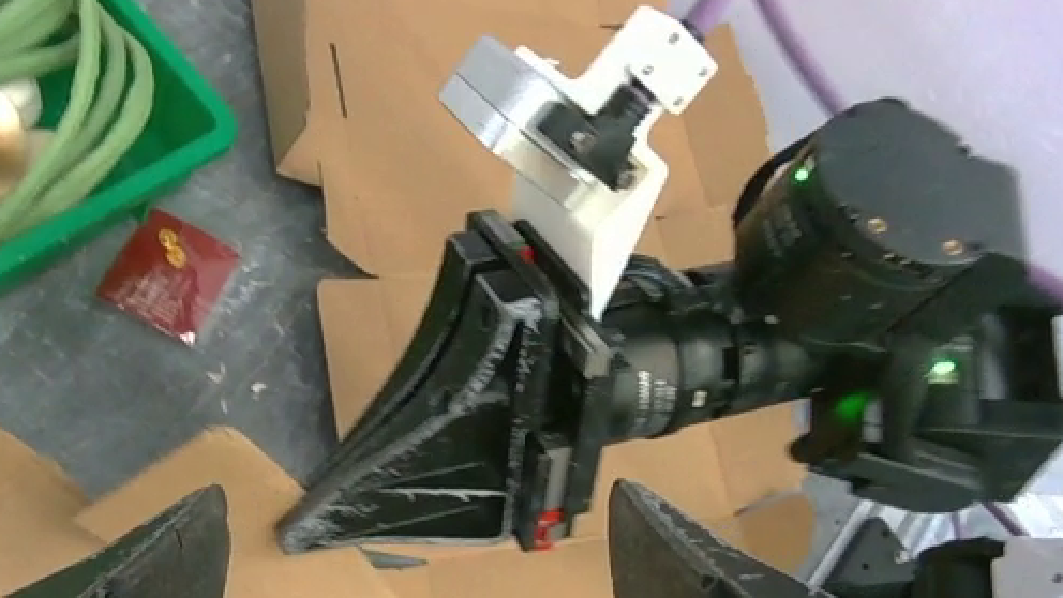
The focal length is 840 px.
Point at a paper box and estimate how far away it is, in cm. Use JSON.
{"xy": [363, 37], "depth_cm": 60.1}
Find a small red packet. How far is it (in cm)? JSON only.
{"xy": [168, 279], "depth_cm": 47.8}
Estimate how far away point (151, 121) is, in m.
0.49
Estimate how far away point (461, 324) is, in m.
0.26
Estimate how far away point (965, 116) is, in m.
0.65
